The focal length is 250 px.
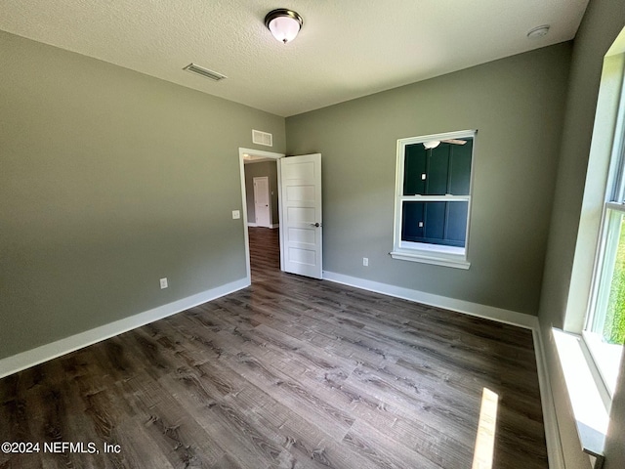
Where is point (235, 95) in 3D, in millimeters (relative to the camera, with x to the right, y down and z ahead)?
(-1014, -1841, 3260)

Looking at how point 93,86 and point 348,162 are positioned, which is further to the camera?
point 348,162

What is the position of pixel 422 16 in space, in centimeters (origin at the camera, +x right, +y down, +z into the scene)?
(82, -162, 183)

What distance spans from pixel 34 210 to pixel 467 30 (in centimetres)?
389

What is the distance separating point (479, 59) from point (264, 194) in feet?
25.6

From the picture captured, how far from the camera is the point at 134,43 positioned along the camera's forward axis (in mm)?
2109

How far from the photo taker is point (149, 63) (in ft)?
7.97

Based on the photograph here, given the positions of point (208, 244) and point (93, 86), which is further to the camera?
point (208, 244)

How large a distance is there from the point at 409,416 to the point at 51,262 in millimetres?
3134

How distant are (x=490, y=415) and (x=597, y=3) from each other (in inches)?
103

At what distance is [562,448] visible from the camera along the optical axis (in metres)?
1.17

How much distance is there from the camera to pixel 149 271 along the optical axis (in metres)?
2.81

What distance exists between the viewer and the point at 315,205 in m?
3.95

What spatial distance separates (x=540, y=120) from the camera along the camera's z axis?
2.29 meters

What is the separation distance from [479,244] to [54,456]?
12.2 feet

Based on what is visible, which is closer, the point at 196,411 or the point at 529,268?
the point at 196,411

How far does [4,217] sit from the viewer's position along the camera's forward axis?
1.96 meters

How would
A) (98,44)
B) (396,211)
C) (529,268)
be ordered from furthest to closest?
(396,211) > (529,268) > (98,44)

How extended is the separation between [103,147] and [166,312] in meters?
1.90

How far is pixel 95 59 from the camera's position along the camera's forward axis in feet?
7.59

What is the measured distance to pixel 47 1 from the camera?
1.63m

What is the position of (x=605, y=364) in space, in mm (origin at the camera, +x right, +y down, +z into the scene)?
(1364, 606, 1146)

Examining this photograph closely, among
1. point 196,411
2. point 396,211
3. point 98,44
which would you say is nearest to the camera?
point 196,411
